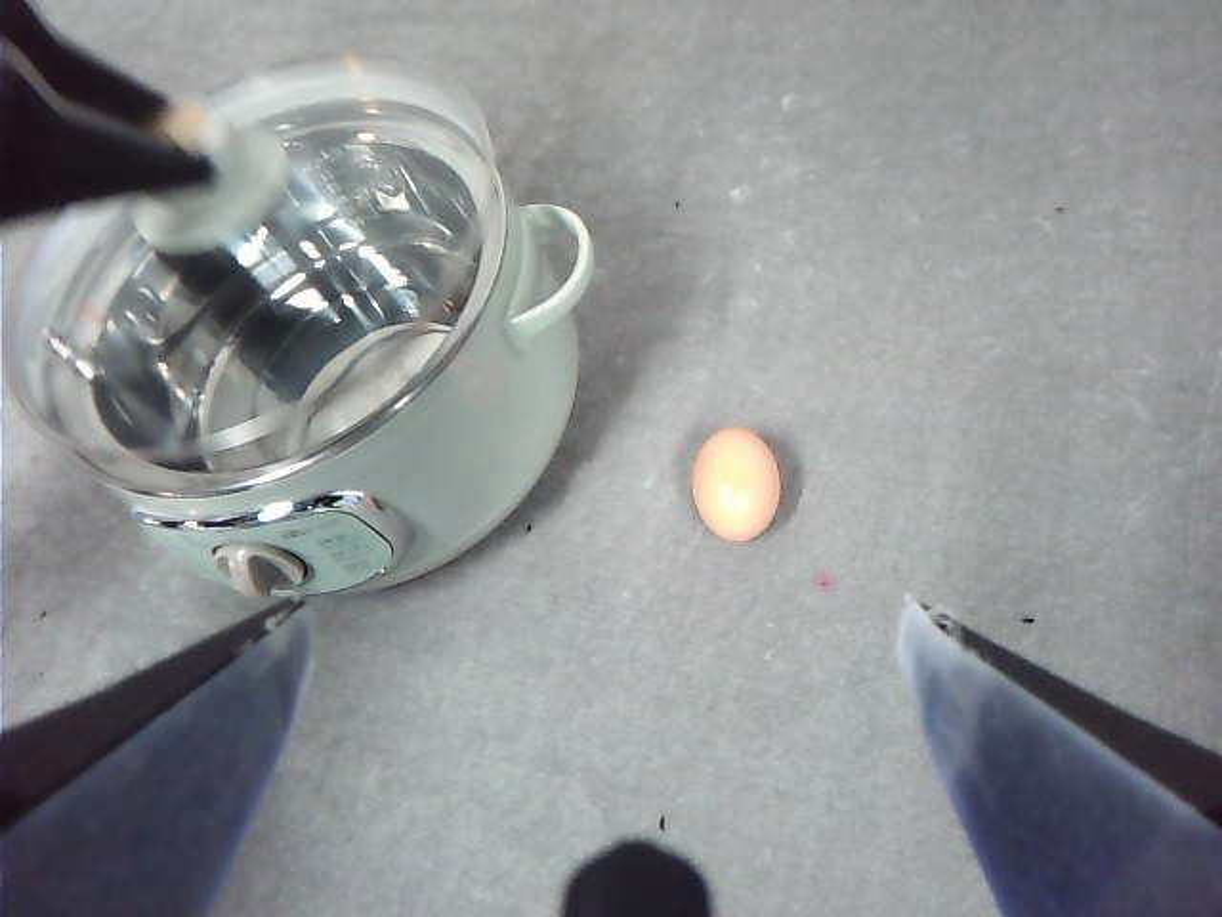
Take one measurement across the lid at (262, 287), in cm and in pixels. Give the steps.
Real size ≈ 23.9 cm
Edges: (63, 440), (481, 122)
Apparent size = √((481 - 63)² + (440 - 122)²) = 525 px
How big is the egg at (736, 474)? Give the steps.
Real size ≈ 5.5 cm
Edges: (736, 428), (736, 541)
Apparent size = 541 - 428 = 113 px
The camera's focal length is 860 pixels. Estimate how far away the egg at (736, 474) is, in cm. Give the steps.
Distance from the camera = focal length · real size / apparent size = 860 · 5.5 / 113 = 41.9 cm
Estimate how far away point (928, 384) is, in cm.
44.7
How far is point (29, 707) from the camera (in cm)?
47.6
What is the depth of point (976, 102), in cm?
52.9
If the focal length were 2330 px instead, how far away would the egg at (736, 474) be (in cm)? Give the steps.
Distance from the camera = focal length · real size / apparent size = 2330 · 5.5 / 113 = 113.4 cm
